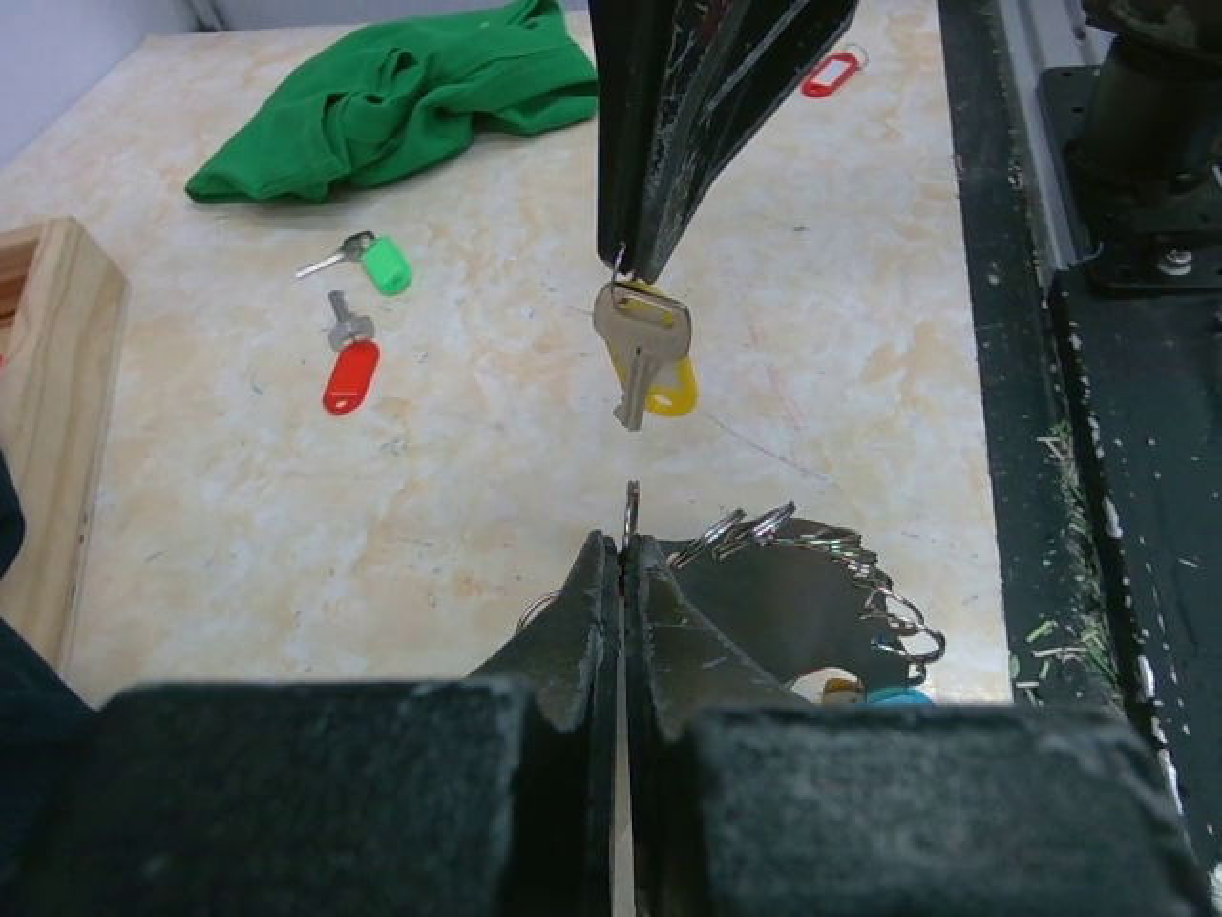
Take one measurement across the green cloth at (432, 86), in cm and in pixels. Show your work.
Physical size ≈ 25.9 cm
Edges: (209, 158), (573, 42)
Size in pixels = √((573 - 209)² + (158 - 42)²) = 382 px
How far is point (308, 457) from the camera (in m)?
0.360
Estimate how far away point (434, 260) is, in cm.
43.7
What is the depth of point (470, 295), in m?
0.415
